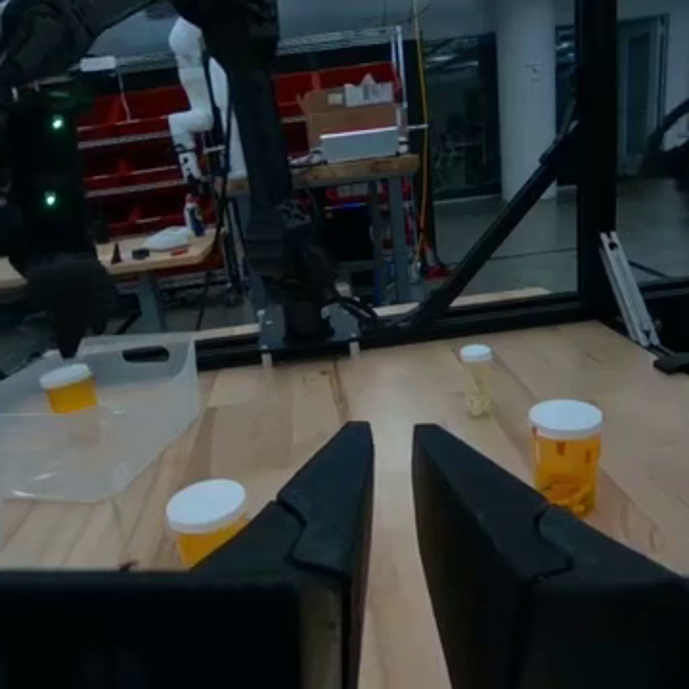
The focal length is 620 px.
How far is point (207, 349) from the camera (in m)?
0.791
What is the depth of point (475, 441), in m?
0.521
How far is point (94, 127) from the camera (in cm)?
447.2
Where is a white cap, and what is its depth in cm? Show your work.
Location: (207, 506)
Endpoints: (169, 519), (243, 494)
Apparent span = sqrt((243 - 169)^2 + (519 - 494)^2) = 78 px
Real span ≈ 4.3 cm
Depth = focal length * real span / apparent span = 620 * 4.3 / 78 = 34.2 cm
